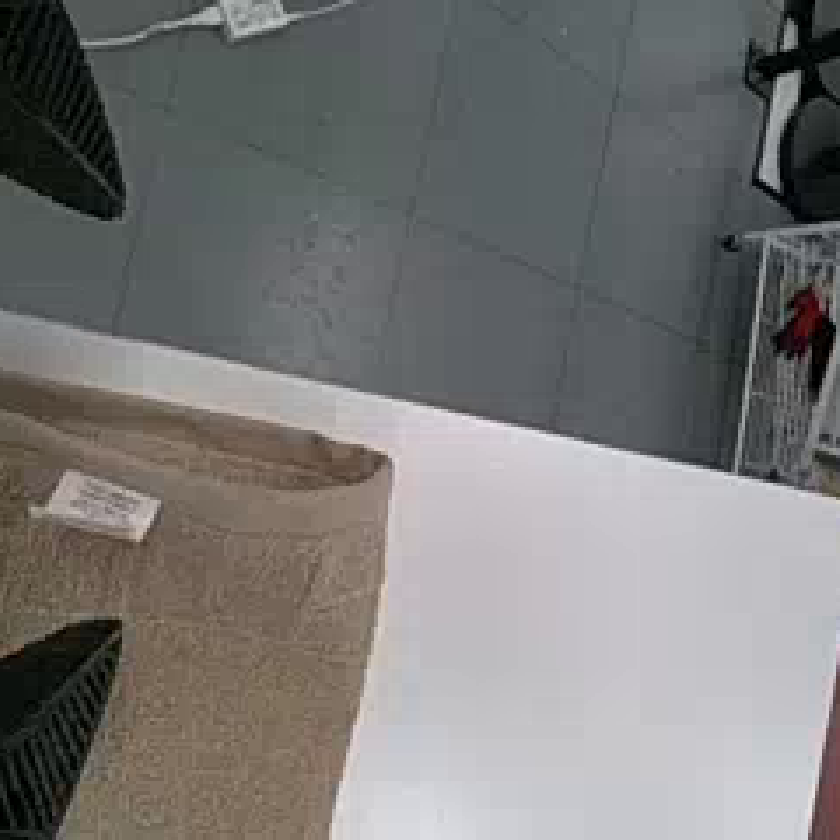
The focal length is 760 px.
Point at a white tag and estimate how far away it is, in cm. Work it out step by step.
Position in the image: (103, 509)
Edge pixels: (52, 493), (153, 523)
Size in the image = √((153 − 52)² + (523 − 493)²) = 105 px
Actual size ≈ 3.2 cm
Distance = focal length × actual size ÷ size in the image = 760 × 3.2 ÷ 105 = 23.2 cm
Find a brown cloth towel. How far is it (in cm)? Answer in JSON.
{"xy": [243, 593], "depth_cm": 26.8}
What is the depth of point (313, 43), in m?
1.143
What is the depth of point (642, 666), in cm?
39.8
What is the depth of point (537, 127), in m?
1.403
